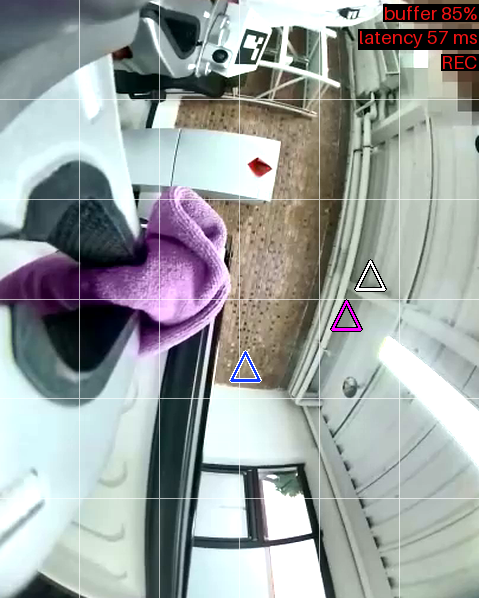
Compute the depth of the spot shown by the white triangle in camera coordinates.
5.6 feet.

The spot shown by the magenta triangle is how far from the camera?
6.4 feet.

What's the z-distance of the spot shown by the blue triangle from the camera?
8.0 feet.

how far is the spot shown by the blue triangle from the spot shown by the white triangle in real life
6.3 feet.

